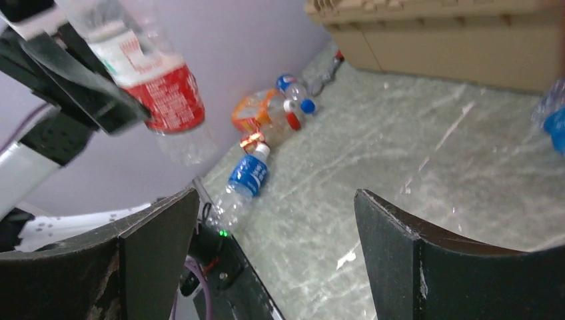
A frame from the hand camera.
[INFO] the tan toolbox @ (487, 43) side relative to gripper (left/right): Right.
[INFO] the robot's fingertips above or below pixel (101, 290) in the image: Above.
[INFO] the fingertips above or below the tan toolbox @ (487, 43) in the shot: Below.
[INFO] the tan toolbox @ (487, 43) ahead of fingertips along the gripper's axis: 27.4 centimeters.
